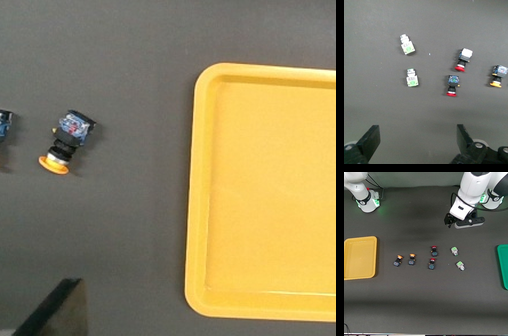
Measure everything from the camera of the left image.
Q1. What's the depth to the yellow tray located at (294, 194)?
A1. 58.1 cm

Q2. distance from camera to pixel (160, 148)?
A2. 59.5 cm

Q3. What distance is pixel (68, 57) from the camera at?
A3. 59.0 cm

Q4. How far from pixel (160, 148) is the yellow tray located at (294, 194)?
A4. 19.0 cm

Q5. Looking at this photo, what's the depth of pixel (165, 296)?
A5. 63.3 cm

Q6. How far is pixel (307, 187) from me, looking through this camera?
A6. 57.7 cm

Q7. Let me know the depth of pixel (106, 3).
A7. 57.0 cm

